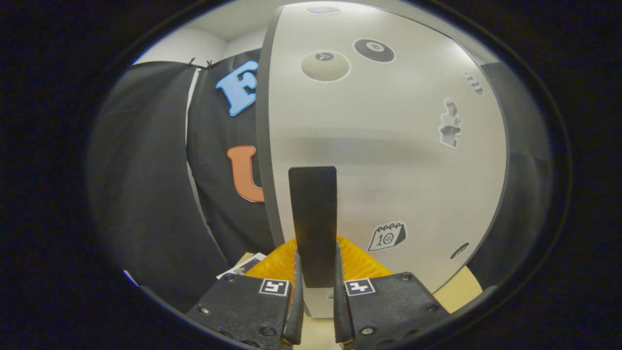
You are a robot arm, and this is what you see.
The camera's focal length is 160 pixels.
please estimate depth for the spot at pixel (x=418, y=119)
12.7 centimeters
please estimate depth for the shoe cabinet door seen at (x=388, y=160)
14.0 centimeters
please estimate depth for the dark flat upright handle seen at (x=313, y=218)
10.9 centimeters
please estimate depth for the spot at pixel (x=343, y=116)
13.2 centimeters
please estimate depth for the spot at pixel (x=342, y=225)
15.6 centimeters
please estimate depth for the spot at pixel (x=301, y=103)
13.1 centimeters
